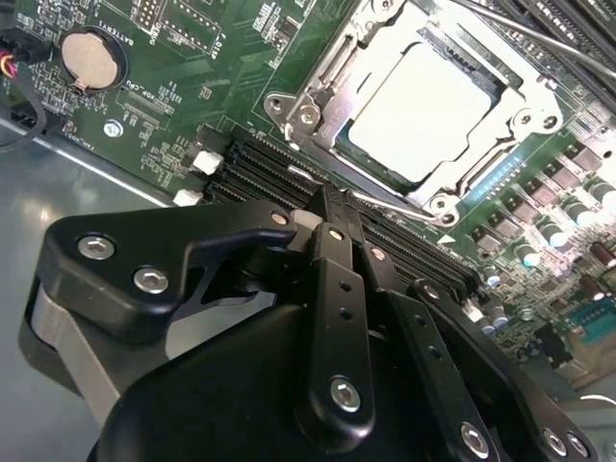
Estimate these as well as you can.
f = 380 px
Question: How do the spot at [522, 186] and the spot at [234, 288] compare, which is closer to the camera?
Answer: The spot at [234, 288].

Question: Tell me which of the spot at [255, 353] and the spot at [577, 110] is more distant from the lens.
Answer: The spot at [577, 110].

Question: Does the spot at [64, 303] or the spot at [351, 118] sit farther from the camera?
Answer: The spot at [351, 118].

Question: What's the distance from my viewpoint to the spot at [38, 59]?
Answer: Approximately 0.138 m.

